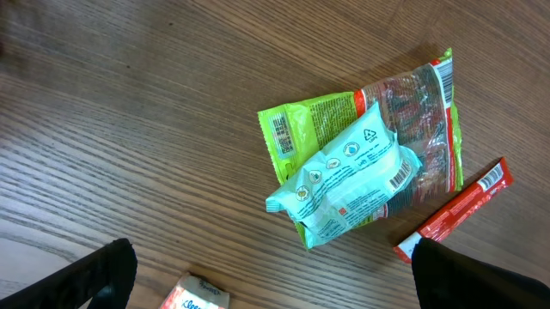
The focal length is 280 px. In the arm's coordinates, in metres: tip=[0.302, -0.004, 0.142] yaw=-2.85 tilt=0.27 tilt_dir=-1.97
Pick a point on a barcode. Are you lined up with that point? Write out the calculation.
Barcode: pixel (493, 176)
Going straight down, the gripper lands at: (244, 149)
Gap right in the picture ≈ 0.263 m
Gap up in the picture ≈ -0.036 m
Picture right, in the arm's axes = (cos(yaw), sin(yaw)) = (cos(-2.85), sin(-2.85)) = (-0.958, -0.287)
Picture up, in the arm's axes = (-sin(yaw), cos(yaw)) = (0.287, -0.958)
Move = gap right · picture right + gap up · picture up = 0.263 · (-0.958, -0.287) + (-0.036) · (0.287, -0.958) = (-0.262, -0.041) m
Target = tip + move = (0.302, -0.004) + (-0.262, -0.041) = (0.040, -0.045) m
Distance to move = √((-0.262)² + (-0.041)²) = 0.265 m
Lined up (within 0.02 m)? 0.265 ≥ 0.02, so no
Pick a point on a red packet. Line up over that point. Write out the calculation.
Red packet: pixel (436, 228)
Going straight down, the gripper lands at: (244, 149)
Gap right in the picture ≈ 0.197 m
Gap up in the picture ≈ -0.088 m
Picture right, in the arm's axes = (cos(yaw), sin(yaw)) = (cos(-2.85), sin(-2.85)) = (-0.958, -0.287)
Picture up, in the arm's axes = (-sin(yaw), cos(yaw)) = (0.287, -0.958)
Move = gap right · picture right + gap up · picture up = 0.197 · (-0.958, -0.287) + (-0.088) · (0.287, -0.958) = (-0.214, 0.028) m
Target = tip + move = (0.302, -0.004) + (-0.214, 0.028) = (0.088, 0.024) m
Distance to move = √((-0.214)² + 0.028²) = 0.216 m
Lined up to begin with (within 0.02 m)? 0.216 ≥ 0.02, so no
